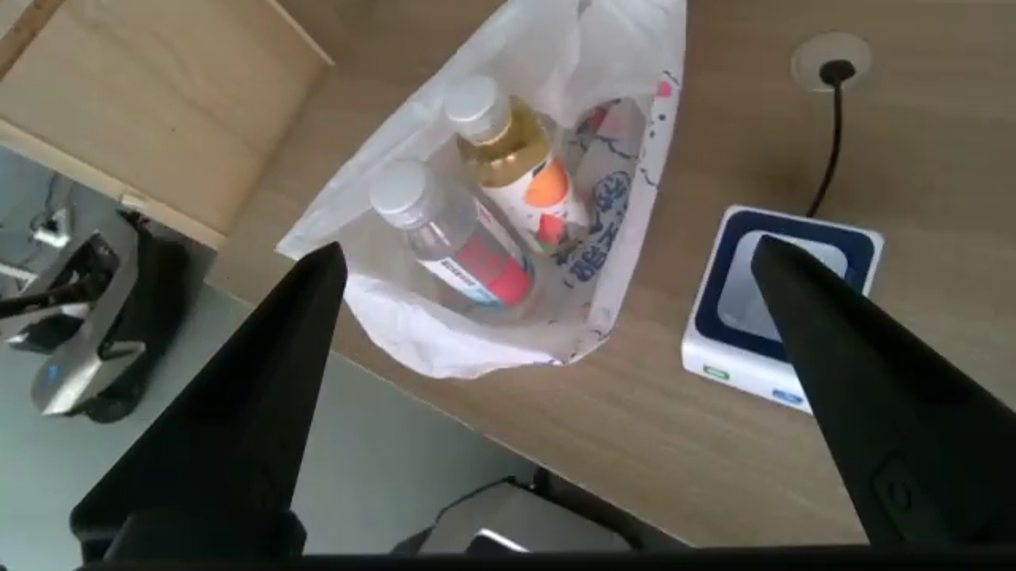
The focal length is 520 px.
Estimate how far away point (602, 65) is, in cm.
44.4
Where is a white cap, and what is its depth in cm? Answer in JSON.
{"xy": [478, 110], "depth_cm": 31.9}
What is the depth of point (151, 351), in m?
1.633
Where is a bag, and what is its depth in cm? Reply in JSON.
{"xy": [605, 84], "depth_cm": 45.9}
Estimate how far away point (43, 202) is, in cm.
207.0
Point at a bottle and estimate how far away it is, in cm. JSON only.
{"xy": [519, 173], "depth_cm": 35.4}
